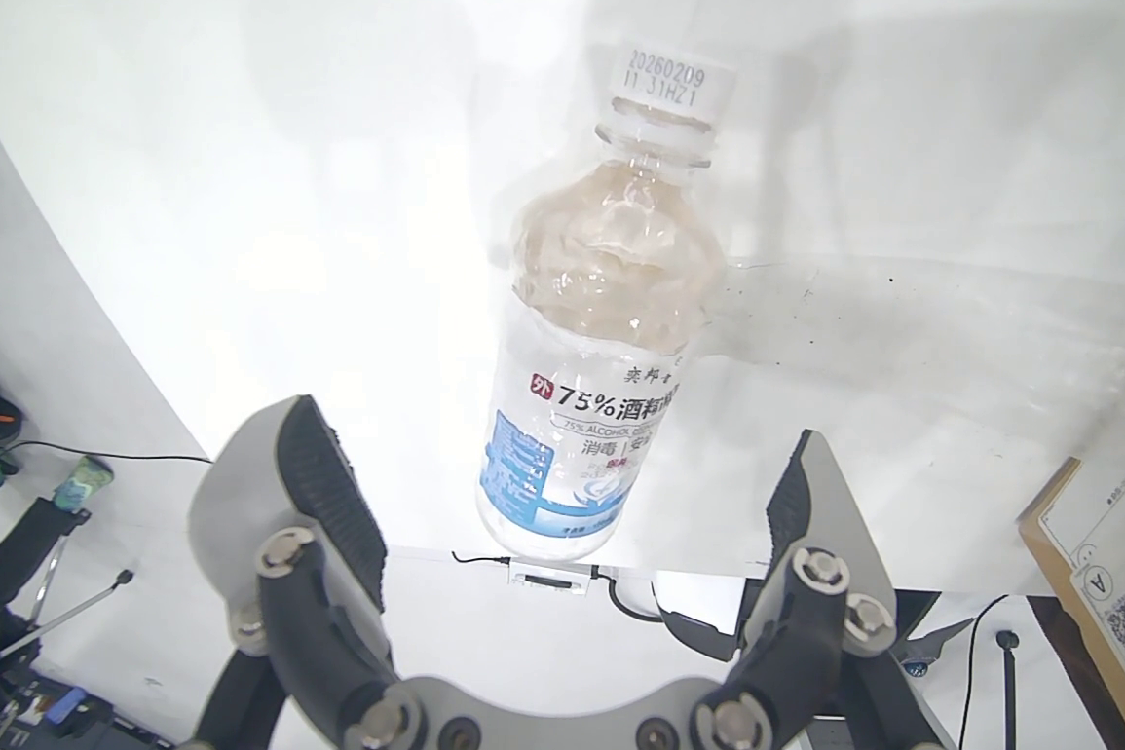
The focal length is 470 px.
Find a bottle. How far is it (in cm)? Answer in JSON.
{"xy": [617, 263], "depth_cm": 12.5}
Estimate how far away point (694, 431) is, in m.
0.22
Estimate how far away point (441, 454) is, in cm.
25.8
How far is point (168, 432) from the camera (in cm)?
127.7
